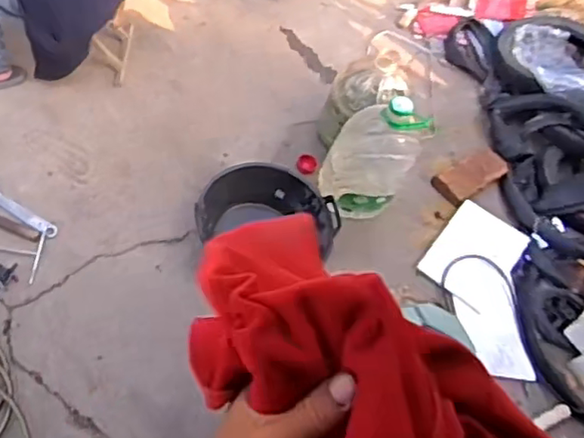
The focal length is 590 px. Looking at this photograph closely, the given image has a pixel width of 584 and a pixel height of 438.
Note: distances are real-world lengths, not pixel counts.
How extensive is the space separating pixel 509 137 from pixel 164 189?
1096 mm

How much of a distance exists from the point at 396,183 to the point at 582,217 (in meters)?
0.558

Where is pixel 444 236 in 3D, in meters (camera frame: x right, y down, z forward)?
(0.414, 0.035, 1.879)

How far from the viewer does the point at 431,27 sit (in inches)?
89.07

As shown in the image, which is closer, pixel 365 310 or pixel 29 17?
pixel 365 310

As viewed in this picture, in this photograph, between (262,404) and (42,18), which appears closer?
(262,404)

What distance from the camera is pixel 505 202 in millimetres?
1975

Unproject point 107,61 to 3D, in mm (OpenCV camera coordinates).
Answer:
(-605, -520, 1825)

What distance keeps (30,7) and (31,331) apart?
933 mm

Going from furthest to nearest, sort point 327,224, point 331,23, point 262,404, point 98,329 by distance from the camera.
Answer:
point 331,23 → point 327,224 → point 98,329 → point 262,404

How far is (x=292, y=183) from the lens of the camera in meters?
1.709

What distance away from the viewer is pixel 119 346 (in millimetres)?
1524

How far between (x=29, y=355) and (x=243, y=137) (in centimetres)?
91.3

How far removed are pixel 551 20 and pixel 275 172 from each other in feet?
3.781

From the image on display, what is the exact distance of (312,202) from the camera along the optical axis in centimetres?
171.9

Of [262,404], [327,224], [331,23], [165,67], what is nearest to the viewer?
[262,404]

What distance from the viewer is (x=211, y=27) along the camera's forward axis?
2.086 metres

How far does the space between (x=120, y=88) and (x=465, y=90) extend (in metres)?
1.164

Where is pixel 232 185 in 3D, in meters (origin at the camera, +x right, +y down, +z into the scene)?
(-0.176, -0.099, 1.707)

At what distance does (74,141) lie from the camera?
1758 millimetres

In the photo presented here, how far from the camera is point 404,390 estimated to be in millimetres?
397

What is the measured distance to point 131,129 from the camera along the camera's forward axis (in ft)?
6.000
